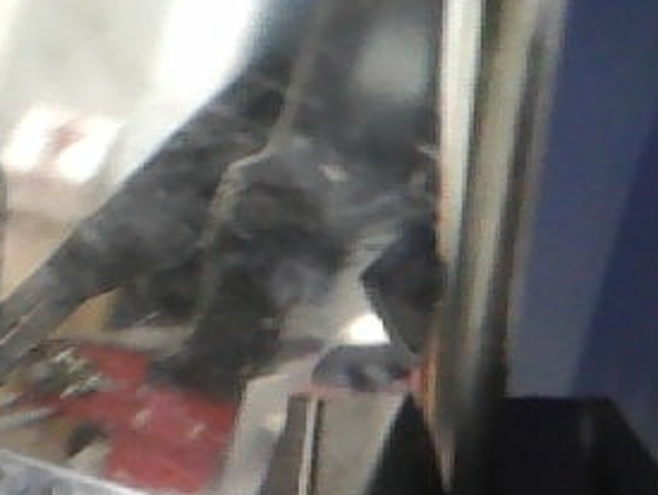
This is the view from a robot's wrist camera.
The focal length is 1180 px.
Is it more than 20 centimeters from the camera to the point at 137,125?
Yes.
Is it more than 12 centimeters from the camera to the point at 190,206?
Yes.
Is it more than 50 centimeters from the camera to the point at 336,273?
No.
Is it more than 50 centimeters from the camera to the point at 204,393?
No.
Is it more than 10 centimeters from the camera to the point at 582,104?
Yes.
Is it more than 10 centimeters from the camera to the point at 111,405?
Yes.
